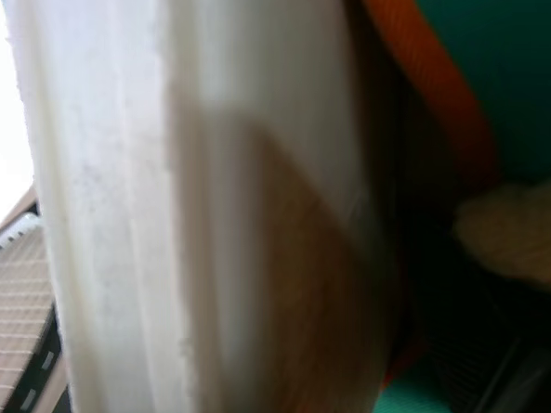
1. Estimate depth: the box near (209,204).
1.9 in
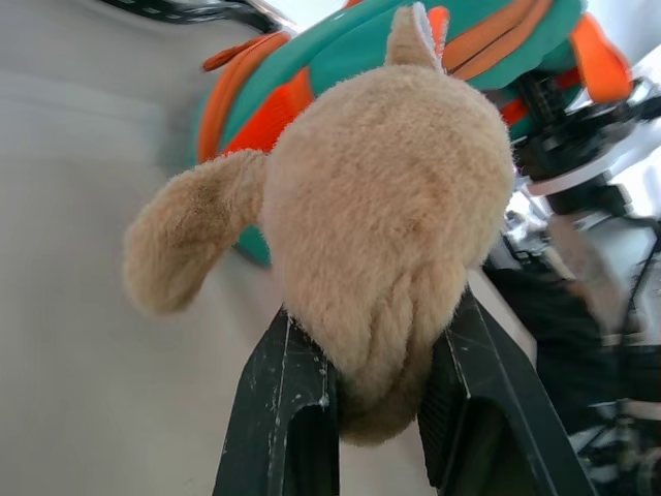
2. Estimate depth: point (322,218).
2.5 in
